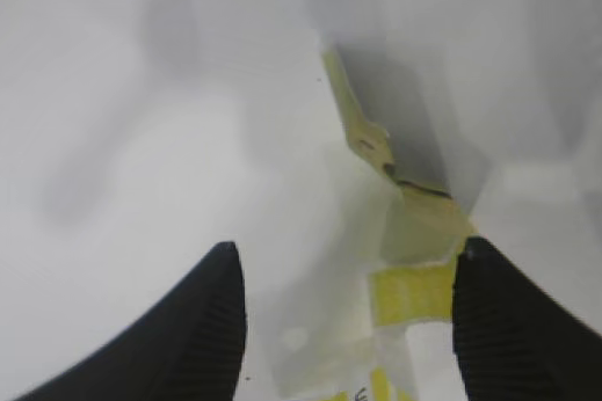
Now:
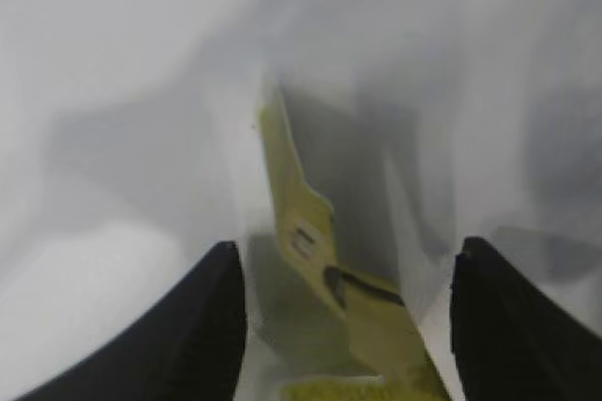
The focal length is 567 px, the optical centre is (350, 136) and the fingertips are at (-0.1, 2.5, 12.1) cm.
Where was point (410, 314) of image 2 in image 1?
[457, 206]
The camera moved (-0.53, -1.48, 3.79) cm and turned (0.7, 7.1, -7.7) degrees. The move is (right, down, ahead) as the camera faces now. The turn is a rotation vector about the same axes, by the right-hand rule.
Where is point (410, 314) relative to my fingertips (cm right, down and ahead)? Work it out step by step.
Same point in image 1: (457, 206)
Lens distortion: small
Corrected for the turn = (457, 206) rotated by (-0.7, -7.1, 7.7) degrees = (375, 221)
Disparity in y = 221 - 314 = -93 px
Pixels from centre = 221 - 136 = 85 px
Depth = (focal length · move down - pixels from centre · move ahead) / disparity = (567 · (-1.48) - 85 · 3.79) / (-93) = (-839.16 - 322.15) / (-93) = -1161.31 / (-93) = 12.5 cm
Right of the camera = (x - centre x) · depth / focal length = (410 - 350) · 12.5 / 567 = 1.3 cm
Down from the camera = (y - centre y) · depth / focal length = (314 - 136) · 12.5 / 567 = 3.9 cm
From the fingertips = (right, down, depth) - fingertips = (1.3, 3.9, 12.5) - (-0.1, 2.5, 12.1) = (1.4, 1.4, 0.4) cm
Would closing now pinch that exact spot? maybe
